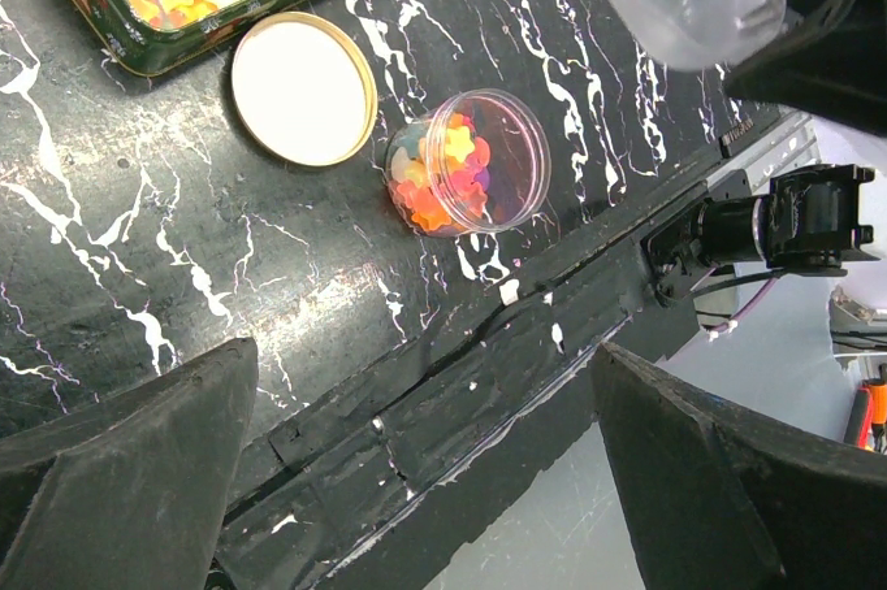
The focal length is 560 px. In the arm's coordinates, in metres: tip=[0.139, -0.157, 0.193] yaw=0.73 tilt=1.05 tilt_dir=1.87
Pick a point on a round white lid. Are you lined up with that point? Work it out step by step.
Round white lid: pixel (301, 76)
Going straight down, the gripper lands at: (223, 325)
Error right in the image ≈ 0.039 m
Error up in the image ≈ 0.141 m
Image right, in the arm's axes = (cos(yaw), sin(yaw)) = (cos(0.73), sin(0.73)) = (0.745, 0.667)
Image up, in the arm's axes = (-sin(yaw), cos(yaw)) = (-0.667, 0.745)
Move = error right × image right + error up × image up = 0.039 × (0.745, 0.667) + 0.141 × (-0.667, 0.745) = (-0.065, 0.131) m
Goal = tip + move = (0.139, -0.157) + (-0.065, 0.131) = (0.074, -0.026) m
Length of the move = √((-0.065)² + 0.131²) = 0.146 m
Lined up (within 0.02 m)? 0.146 ≥ 0.02, so no
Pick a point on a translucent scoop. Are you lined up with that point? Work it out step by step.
Translucent scoop: pixel (702, 12)
Going straight down, the gripper lands at: (223, 325)
Error right in the image ≈ 0.152 m
Error up in the image ≈ 0.140 m
Image right, in the arm's axes = (cos(yaw), sin(yaw)) = (cos(0.73), sin(0.73)) = (0.745, 0.667)
Image up, in the arm's axes = (-sin(yaw), cos(yaw)) = (-0.667, 0.745)
Move = error right × image right + error up × image up = 0.152 × (0.745, 0.667) + 0.140 × (-0.667, 0.745) = (0.020, 0.206) m
Goal = tip + move = (0.139, -0.157) + (0.020, 0.206) = (0.159, 0.049) m
Length of the move = √(0.020² + 0.206²) = 0.207 m
Lined up (within 0.02 m)? 0.207 ≥ 0.02, so no
